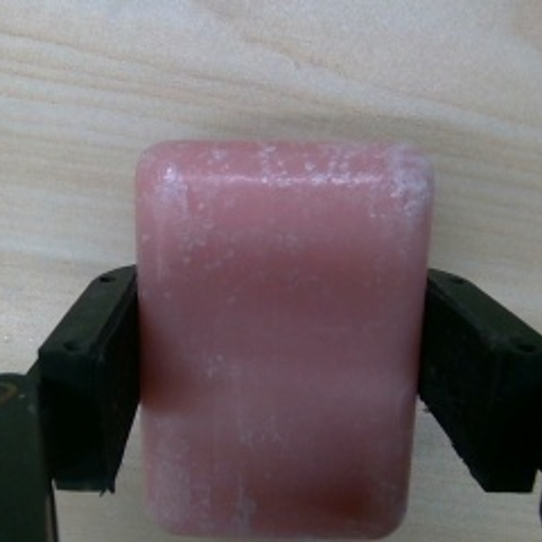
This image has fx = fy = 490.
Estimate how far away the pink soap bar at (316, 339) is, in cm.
8.1
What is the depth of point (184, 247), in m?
0.08
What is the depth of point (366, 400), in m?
0.08
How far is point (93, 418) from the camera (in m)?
0.07
